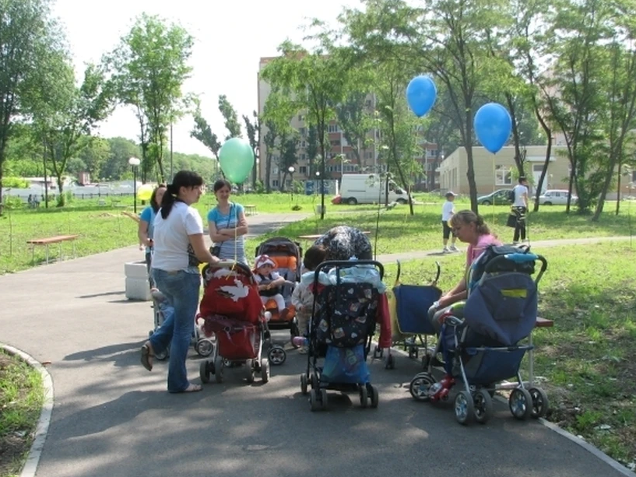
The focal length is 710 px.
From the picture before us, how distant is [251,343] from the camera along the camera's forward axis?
6.42 metres

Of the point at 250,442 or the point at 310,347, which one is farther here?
the point at 310,347

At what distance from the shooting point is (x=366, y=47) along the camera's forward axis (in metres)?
27.9

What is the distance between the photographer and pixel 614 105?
32296mm

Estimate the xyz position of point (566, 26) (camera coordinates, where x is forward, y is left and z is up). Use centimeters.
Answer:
(3208, -1108, 945)

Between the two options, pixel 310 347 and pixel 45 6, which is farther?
pixel 45 6

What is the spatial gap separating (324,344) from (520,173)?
109 ft

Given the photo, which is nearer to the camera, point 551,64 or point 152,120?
point 551,64

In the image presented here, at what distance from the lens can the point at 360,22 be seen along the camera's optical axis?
27.5m

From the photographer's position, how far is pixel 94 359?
753 cm

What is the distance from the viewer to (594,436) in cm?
514

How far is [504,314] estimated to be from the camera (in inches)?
209

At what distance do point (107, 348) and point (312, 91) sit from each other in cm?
2428

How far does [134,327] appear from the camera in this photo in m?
9.18

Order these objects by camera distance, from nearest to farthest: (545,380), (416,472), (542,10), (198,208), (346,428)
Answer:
(416,472) → (346,428) → (545,380) → (542,10) → (198,208)

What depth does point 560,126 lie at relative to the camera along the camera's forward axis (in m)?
35.9

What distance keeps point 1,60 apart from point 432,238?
34.0 meters

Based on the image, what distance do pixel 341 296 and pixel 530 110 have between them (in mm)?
33591

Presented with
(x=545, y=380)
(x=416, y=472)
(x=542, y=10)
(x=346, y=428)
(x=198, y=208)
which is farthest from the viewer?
(x=198, y=208)

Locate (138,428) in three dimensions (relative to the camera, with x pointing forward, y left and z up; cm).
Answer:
(531, 134, -142)

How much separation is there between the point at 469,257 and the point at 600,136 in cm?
3070

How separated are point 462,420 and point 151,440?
2271 mm

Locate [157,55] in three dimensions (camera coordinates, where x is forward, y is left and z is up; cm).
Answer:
(4980, 1124, 1281)
